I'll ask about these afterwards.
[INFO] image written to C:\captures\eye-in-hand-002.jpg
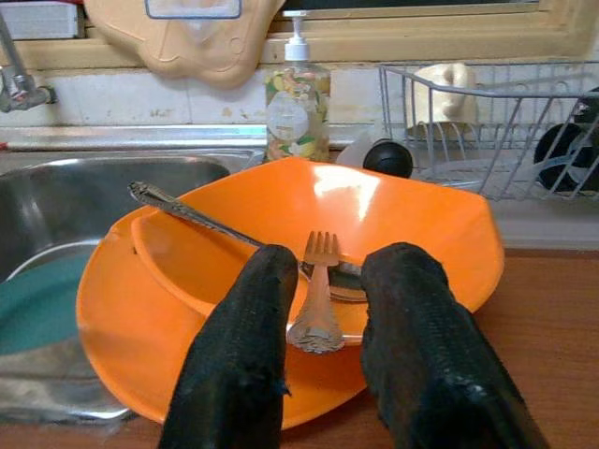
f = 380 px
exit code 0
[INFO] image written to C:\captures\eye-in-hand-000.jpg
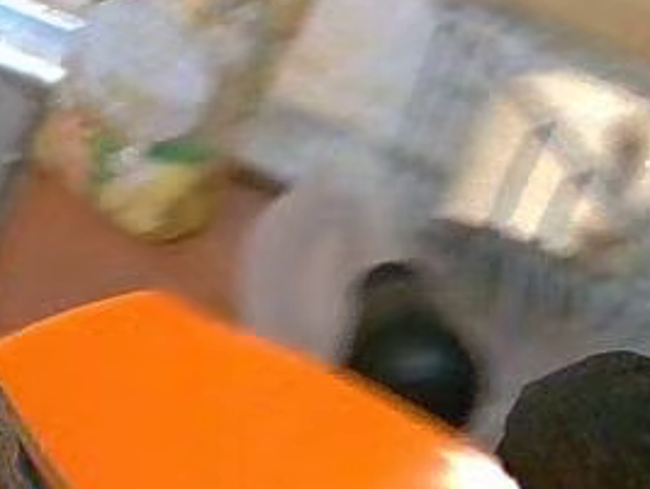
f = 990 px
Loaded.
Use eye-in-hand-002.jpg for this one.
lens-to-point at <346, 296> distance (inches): 9
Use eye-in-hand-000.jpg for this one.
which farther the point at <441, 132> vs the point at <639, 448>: point at <441, 132>
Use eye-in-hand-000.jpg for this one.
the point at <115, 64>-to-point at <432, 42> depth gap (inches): 5
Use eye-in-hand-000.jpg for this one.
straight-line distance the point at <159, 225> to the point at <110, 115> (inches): 2
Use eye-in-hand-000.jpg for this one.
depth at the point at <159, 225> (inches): 16
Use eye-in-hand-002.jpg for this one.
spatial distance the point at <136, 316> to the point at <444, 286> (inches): 8
